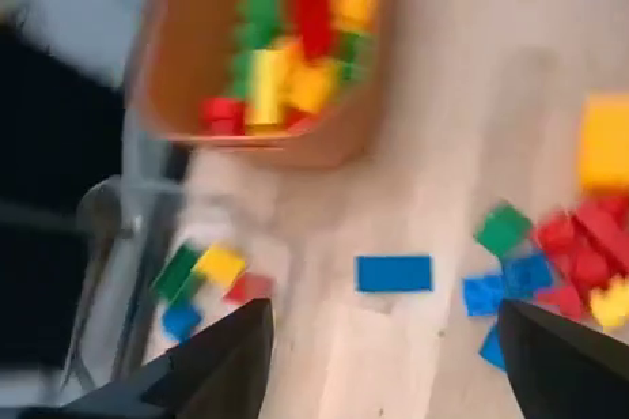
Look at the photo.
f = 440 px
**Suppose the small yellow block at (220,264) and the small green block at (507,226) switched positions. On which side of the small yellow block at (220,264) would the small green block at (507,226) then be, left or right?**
left

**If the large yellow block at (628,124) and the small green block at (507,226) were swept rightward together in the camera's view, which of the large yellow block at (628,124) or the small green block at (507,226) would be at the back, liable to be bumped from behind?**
the small green block

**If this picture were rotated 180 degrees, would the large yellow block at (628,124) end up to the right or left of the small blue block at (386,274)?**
left

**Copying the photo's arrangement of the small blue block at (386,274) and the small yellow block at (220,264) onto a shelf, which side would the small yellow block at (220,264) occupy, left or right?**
left

